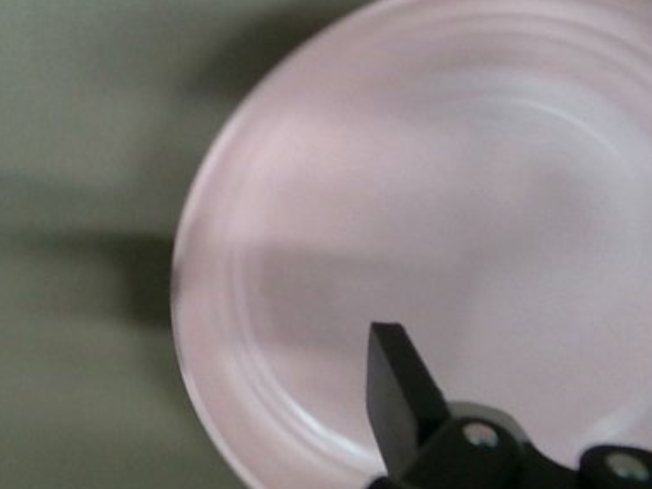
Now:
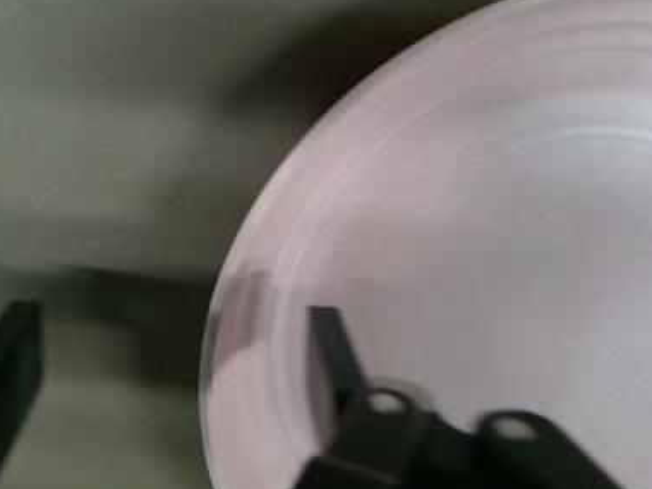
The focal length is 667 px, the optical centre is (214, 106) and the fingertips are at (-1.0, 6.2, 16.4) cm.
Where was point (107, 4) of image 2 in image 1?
[97, 7]
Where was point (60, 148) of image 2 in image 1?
[62, 122]
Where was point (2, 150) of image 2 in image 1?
[16, 124]
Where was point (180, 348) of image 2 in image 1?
[156, 291]
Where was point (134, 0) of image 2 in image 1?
[117, 4]
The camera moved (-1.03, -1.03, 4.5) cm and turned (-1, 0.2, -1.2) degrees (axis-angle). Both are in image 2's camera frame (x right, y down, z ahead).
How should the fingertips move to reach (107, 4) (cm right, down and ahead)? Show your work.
Same point in image 1: (97, 7)
Lens distortion: small
With the camera's turn undone = (97, 7) rotated by (1, -0.2, 1.2) degrees = (96, -7)
Disparity in x = 96 - 107 = -11 px
Pixels from centre = 96 - 214 = -118 px
Depth = (focal length * move right - pixels from centre * move ahead) / disparity = (667 * (-1.03) - (-118) * 4.5) / (-11) = (-687.01 - (-531)) / (-11) = -156.01 / (-11) = 14.2 cm
Right of the camera = (x - centre x) * depth / focal length = (107 - 214) * 14.2 / 667 = -2.3 cm
Down from the camera = (y - centre y) * depth / focal length = (4 - 106) * 14.2 / 667 = -2.2 cm
Offset = (right, down, depth) - fingertips = (-2.3, -2.2, 14.2) - (-1.0, 6.2, 16.4) = (-1.3, -8.4, -2.2) cm
Between the fingers? no
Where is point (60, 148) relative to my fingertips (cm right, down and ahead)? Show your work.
Same point in image 1: (62, 122)
Lens distortion: small
With the camera's turn undone = (62, 122) rotated by (1, -0.2, 1.2) degrees = (59, 107)
Disparity in y = 107 - 148 = -41 px
Pixels from centre = 107 - 106 = 1 px
Depth = (focal length * move down - pixels from centre * move ahead) / disparity = (667 * (-1.03) - 1 * 4.5) / (-41) = (-687.01 - 4.5) / (-41) = -691.51 / (-41) = 16.9 cm
Right of the camera = (x - centre x) * depth / focal length = (60 - 214) * 16.9 / 667 = -3.9 cm
Down from the camera = (y - centre y) * depth / focal length = (148 - 106) * 16.9 / 667 = 1.1 cm
Offset = (right, down, depth) - fingertips = (-3.9, 1.1, 16.9) - (-1.0, 6.2, 16.4) = (-2.9, -5.1, 0.5) cm
Between the fingers? no
